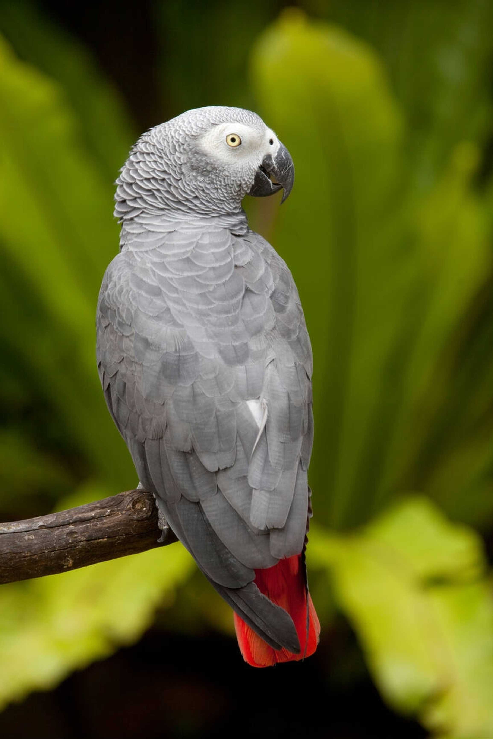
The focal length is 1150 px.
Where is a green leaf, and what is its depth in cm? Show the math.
Pixel: (341, 244)
Edges: (323, 26), (363, 517)
Size in pixels = √((363 − 323)² + (517 − 26)²) = 493 px
True size ≈ 45.0 cm
Depth = focal length × true size / size in pixels = 1150 × 45.0 / 493 = 105.0 cm
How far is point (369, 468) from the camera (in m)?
1.176
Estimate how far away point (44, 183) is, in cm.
108.2
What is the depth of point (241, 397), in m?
0.727
